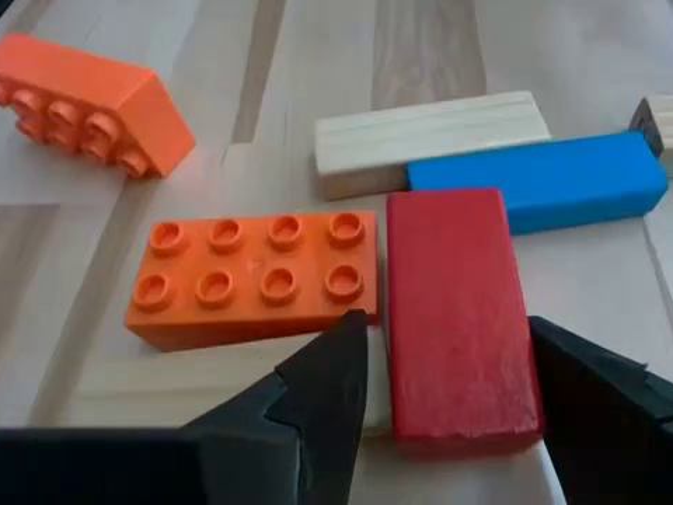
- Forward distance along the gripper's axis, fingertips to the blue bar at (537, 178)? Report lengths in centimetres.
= 4.0
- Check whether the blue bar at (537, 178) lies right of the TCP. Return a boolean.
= True
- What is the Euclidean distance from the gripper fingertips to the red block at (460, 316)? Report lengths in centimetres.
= 1.3
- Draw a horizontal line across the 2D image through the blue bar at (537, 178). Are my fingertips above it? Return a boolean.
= False
